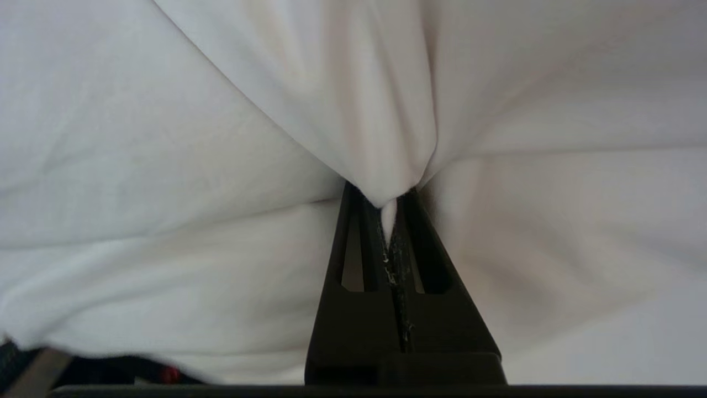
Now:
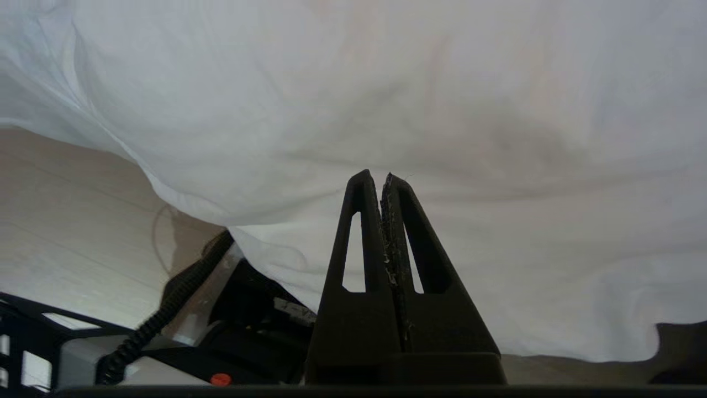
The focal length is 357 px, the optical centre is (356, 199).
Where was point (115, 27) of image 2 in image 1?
out of view
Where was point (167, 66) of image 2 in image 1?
out of view
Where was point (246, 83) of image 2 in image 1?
out of view
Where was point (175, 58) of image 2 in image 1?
out of view
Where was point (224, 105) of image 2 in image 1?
out of view
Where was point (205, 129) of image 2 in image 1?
out of view
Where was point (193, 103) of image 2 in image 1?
out of view
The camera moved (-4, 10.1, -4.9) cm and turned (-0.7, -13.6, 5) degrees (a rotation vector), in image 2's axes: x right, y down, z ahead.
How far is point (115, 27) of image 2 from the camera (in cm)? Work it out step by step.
Same point in image 1: out of view, so can't triangulate
Depth by eye ≈ 19.4 cm
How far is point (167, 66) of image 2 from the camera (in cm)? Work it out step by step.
Same point in image 1: out of view, so can't triangulate
Depth by eye ≈ 20.5 cm
